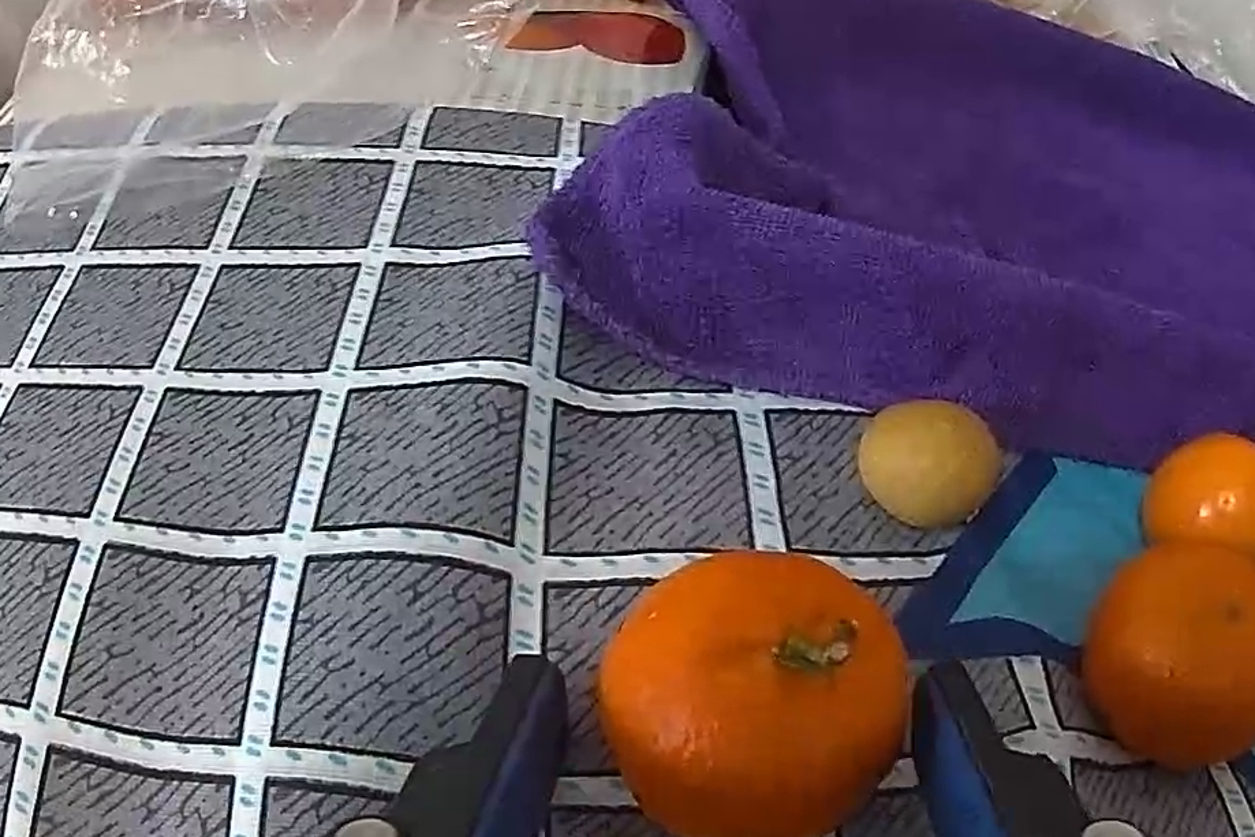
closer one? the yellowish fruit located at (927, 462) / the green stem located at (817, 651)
The green stem.
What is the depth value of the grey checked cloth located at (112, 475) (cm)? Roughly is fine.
The grey checked cloth located at (112, 475) sits about 13 centimeters away.
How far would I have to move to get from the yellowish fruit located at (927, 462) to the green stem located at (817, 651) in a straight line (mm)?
Close to 55 millimeters.
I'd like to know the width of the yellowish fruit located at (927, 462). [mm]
About 26 millimeters.
